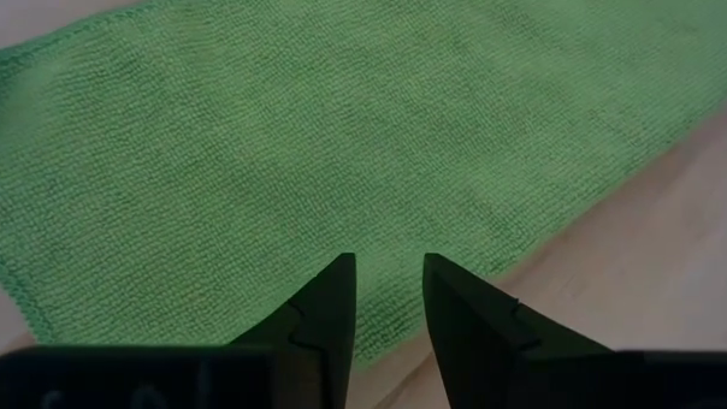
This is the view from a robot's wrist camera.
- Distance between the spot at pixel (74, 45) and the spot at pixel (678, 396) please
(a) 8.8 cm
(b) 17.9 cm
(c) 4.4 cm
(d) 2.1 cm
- b
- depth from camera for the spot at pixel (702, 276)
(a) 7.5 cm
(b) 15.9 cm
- b
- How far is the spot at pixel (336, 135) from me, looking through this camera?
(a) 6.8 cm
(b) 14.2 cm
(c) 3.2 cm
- b
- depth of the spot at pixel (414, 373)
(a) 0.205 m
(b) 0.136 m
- b
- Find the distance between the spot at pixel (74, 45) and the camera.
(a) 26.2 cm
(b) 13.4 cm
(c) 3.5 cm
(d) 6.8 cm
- b
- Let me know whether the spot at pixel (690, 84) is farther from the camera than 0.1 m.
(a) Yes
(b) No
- a
